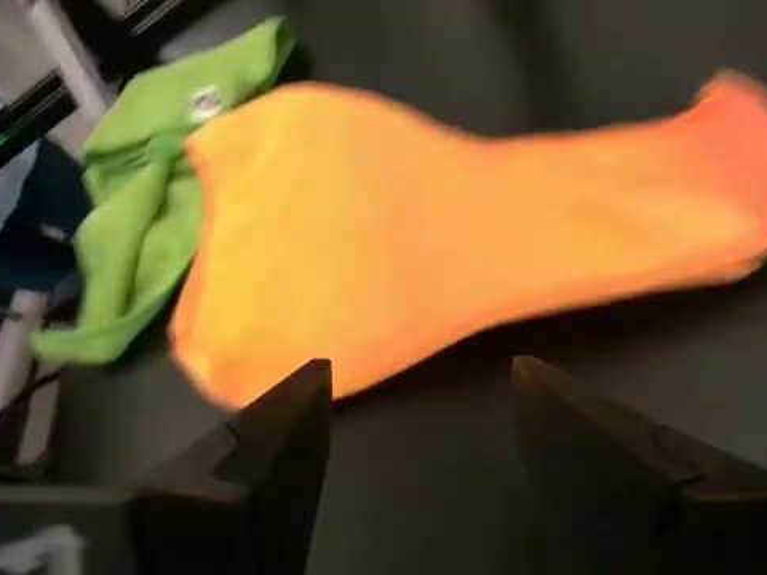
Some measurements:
**In the approach direction, what's the distance between the fingertips and the cloth located at (138, 230), in cm? A rough figure will do.**
22 cm

**how much distance between gripper fingers and the orange towel located at (405, 232)
[cm] A rough figure will do.**
11 cm

**Where does the cloth located at (138, 230) sit, left or right, with respect to the gripper?**
left

